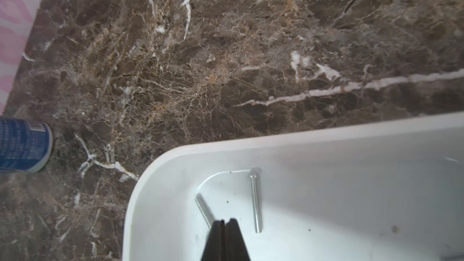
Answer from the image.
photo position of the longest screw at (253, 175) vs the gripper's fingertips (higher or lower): higher
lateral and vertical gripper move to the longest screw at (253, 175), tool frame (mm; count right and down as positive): (+26, +24)
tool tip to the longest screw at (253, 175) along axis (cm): 6.6
